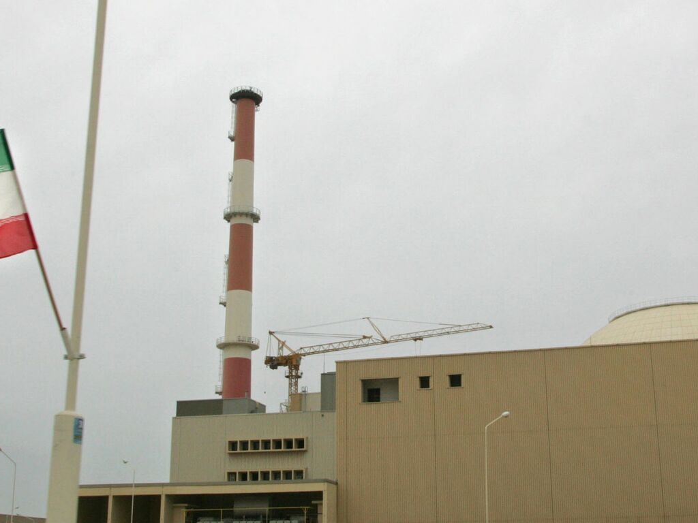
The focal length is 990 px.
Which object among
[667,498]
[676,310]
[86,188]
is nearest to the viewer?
[86,188]

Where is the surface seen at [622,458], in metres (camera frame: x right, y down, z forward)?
(14.38, 10.37, 52.17)

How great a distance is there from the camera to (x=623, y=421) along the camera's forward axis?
52706mm

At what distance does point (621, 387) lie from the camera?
5327 centimetres

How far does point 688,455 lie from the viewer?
169 feet

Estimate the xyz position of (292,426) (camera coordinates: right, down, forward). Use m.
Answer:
(-3.83, 11.12, 66.67)

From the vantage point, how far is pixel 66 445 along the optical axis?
496 inches

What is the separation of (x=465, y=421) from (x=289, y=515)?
1184cm

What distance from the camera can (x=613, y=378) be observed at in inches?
2106

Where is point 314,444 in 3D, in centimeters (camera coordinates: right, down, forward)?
(-228, 1210, 6555)

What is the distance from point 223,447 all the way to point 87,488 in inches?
422

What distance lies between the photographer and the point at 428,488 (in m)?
54.6

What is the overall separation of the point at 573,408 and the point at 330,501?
14298mm

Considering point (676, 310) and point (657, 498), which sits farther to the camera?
point (676, 310)

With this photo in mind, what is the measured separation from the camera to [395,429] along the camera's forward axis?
56.2 meters

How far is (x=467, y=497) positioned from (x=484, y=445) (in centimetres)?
297

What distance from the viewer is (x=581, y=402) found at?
176 ft

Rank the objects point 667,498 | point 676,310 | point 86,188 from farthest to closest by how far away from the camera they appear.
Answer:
point 676,310, point 667,498, point 86,188

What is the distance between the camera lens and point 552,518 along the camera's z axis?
5209 centimetres

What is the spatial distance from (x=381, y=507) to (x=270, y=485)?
21.8 feet

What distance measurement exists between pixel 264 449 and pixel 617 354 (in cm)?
2528

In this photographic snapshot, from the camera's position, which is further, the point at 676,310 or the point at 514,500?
the point at 676,310

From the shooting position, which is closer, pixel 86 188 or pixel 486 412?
pixel 86 188
